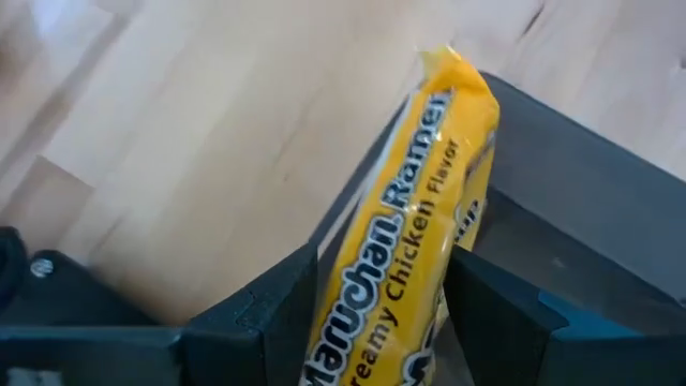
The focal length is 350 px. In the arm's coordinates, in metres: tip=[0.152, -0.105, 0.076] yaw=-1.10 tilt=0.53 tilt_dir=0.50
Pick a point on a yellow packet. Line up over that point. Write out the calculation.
Yellow packet: pixel (413, 241)
Spot straight below the gripper: (378, 257)
Error right in the image ≈ 0.008 m
Error up in the image ≈ 0.004 m
Image right, in the arm's axes = (cos(yaw), sin(yaw)) = (cos(-1.10), sin(-1.10)) = (0.454, -0.891)
Image up, in the arm's axes = (-sin(yaw), cos(yaw)) = (0.891, 0.454)
Move = error right × image right + error up × image up = 0.008 × (0.454, -0.891) + 0.004 × (0.891, 0.454) = (0.007, -0.005) m
Goal = tip + move = (0.152, -0.105) + (0.007, -0.005) = (0.159, -0.110) m
Length of the move = √(0.007² + (-0.005)²) = 0.009 m
Lined up already (within 0.02 m)? 0.009 < 0.02, so yes
